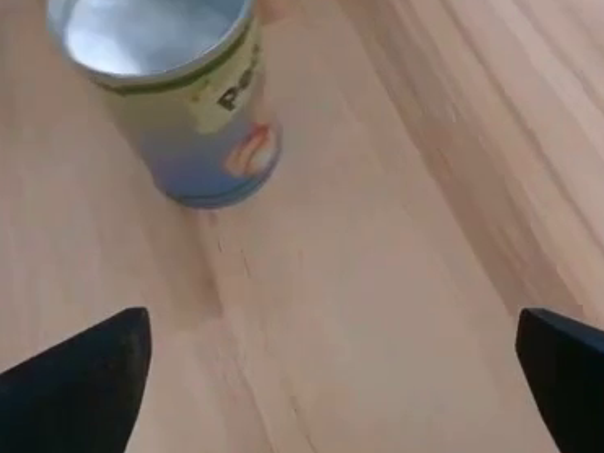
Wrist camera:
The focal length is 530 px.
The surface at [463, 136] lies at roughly 10.0 in from the camera.
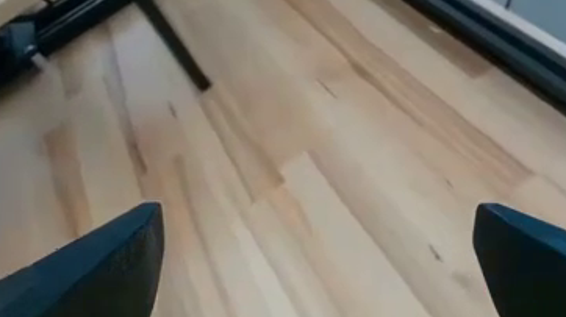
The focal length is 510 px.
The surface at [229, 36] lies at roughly 18.1 in from the camera.
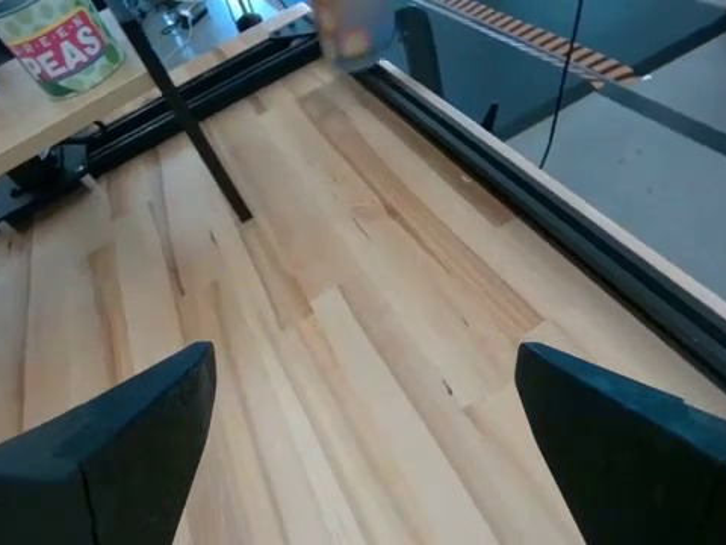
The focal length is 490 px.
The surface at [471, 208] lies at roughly 14.5 in from the camera.
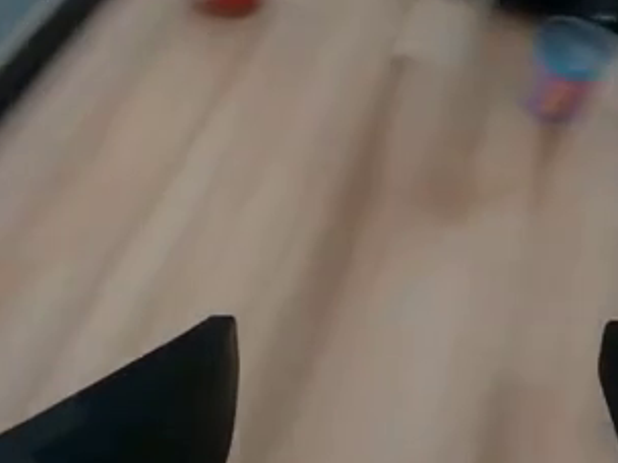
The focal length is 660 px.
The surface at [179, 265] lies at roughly 17.6 in from the camera.
